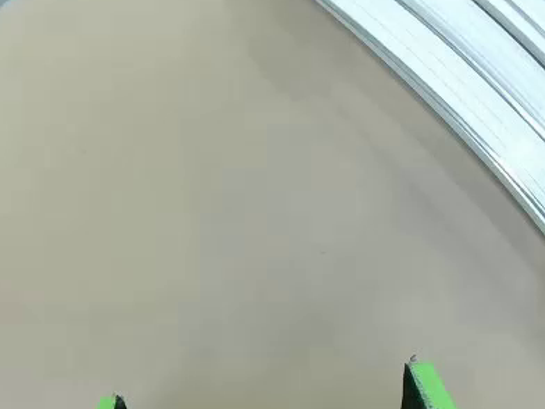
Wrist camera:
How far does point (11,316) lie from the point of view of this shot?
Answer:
Roughly 260 millimetres from the viewpoint.
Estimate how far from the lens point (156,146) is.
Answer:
Its depth is about 269 millimetres.
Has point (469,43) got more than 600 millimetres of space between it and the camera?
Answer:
no
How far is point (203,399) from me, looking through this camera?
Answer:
Depth: 240 millimetres.
